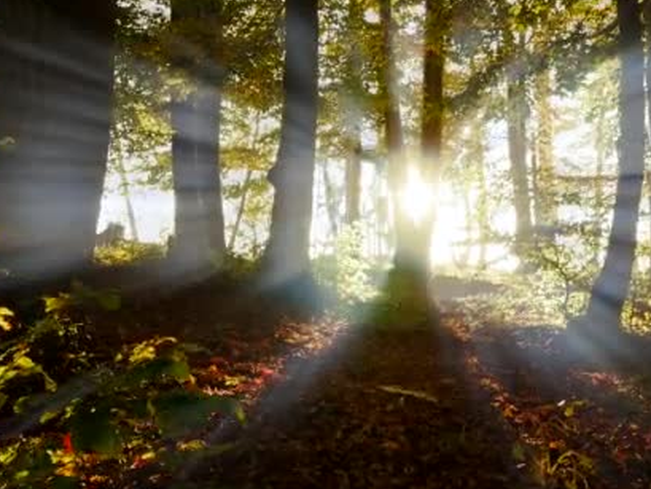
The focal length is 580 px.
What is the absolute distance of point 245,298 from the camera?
945 centimetres

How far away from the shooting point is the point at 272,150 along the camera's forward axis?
18682 mm

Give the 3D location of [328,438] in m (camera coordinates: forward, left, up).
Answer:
(4.23, -0.03, -1.40)

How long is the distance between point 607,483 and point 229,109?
15.8 metres

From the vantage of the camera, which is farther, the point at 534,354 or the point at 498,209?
the point at 498,209

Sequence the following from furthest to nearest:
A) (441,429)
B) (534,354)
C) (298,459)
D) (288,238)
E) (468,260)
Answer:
(468,260)
(288,238)
(534,354)
(441,429)
(298,459)

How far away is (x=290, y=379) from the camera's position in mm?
5882

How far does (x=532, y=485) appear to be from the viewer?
354 cm

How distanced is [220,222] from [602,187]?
28.3 feet

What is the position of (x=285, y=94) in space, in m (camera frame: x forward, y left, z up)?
(10.44, 0.69, 2.66)

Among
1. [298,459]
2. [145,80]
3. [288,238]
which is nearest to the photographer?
[298,459]

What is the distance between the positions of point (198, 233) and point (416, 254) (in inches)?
198

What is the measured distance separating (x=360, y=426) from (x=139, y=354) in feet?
7.36

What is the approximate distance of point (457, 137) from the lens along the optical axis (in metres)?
19.6

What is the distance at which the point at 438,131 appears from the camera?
1234 cm

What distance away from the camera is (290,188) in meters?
10.4

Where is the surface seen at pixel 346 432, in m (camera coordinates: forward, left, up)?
(4.38, -0.16, -1.41)

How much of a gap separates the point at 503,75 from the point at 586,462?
6.39 metres

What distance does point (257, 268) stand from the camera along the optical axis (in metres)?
10.4

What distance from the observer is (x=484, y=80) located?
28.8 feet

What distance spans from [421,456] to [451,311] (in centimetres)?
917

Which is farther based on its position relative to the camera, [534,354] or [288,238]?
[288,238]

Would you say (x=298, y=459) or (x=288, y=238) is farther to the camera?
(x=288, y=238)
